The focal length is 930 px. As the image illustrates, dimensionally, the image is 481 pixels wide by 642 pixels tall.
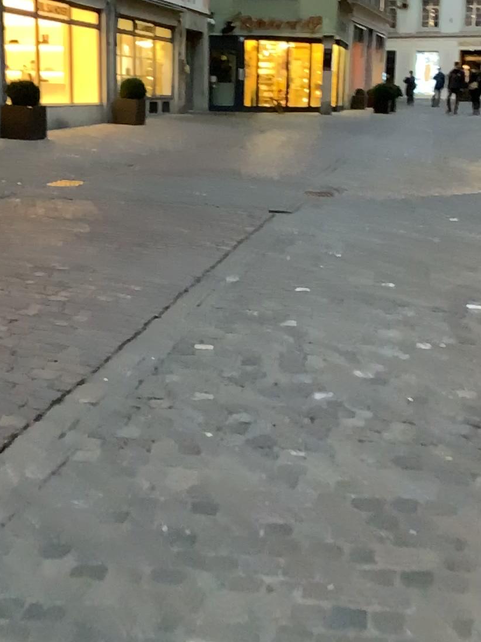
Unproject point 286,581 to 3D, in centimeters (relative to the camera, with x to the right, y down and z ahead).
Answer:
(12, 66, 242)

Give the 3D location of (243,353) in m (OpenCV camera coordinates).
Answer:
(0.01, 0.15, 4.39)

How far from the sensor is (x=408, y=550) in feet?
8.43

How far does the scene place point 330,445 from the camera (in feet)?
10.8

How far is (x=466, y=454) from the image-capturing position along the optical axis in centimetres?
322

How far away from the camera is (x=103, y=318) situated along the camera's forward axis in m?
4.90

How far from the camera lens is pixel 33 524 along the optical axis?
2.71 meters

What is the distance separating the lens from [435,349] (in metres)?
4.45

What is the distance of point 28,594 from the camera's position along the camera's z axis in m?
2.36

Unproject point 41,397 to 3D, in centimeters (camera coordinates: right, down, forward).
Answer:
(-79, 30, 375)

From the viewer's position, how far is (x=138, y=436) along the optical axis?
3.38 m

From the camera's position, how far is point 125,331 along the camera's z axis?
4.69 m
